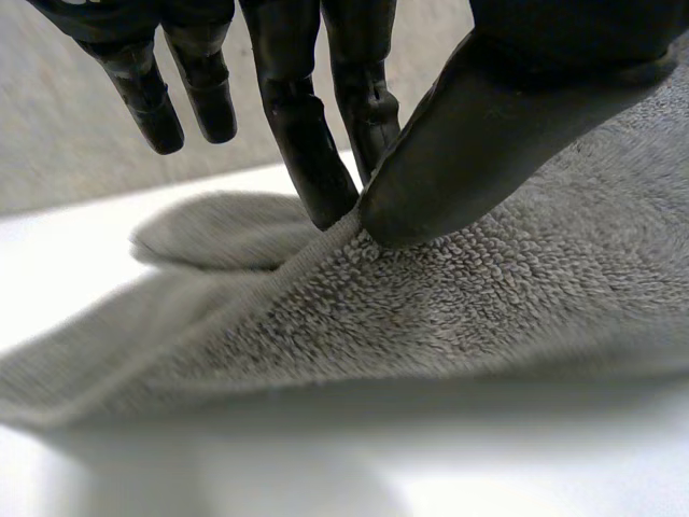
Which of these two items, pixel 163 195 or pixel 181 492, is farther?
pixel 163 195

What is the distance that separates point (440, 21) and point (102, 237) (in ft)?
2.320

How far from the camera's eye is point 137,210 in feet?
1.703

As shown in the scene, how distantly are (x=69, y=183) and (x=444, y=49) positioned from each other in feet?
2.275

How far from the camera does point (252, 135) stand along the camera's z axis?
0.653 m

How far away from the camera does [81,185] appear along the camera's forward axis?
0.543m

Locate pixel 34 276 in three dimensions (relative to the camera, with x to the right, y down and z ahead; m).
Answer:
(-0.279, 0.013, 0.376)

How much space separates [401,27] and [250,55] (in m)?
0.296

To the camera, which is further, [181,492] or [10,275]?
[10,275]

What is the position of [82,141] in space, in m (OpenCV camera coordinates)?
(-0.332, -0.152, 0.529)

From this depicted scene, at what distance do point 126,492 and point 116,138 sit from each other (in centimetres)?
48.1

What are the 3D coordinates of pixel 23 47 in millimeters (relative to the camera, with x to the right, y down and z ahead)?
(-361, -240, 470)

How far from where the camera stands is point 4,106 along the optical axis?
47.6cm

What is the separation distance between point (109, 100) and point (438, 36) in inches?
23.44

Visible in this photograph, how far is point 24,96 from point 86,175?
105 mm

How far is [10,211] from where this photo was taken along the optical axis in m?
0.508

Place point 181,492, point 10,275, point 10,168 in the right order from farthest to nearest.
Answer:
1. point 10,168
2. point 10,275
3. point 181,492

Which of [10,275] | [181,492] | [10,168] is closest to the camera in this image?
[181,492]

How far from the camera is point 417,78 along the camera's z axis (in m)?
0.805

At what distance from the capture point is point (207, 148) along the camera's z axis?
2.034 feet

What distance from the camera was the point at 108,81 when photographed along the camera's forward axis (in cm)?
52.4

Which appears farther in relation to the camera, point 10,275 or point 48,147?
point 48,147

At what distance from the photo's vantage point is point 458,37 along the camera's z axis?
836 millimetres
